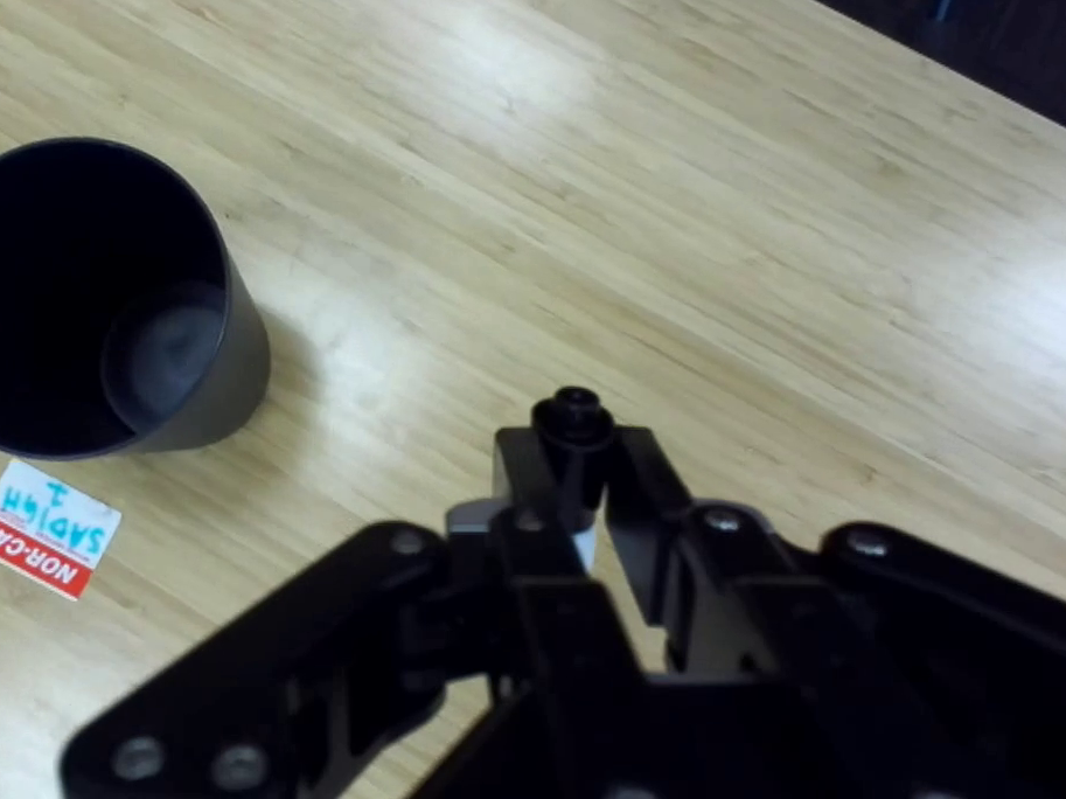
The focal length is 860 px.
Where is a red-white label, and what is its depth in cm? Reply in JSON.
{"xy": [44, 528], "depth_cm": 34.4}
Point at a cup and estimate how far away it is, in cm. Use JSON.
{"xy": [91, 345], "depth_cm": 34.0}
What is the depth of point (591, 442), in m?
0.16
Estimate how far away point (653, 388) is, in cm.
34.9
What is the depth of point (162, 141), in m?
0.36
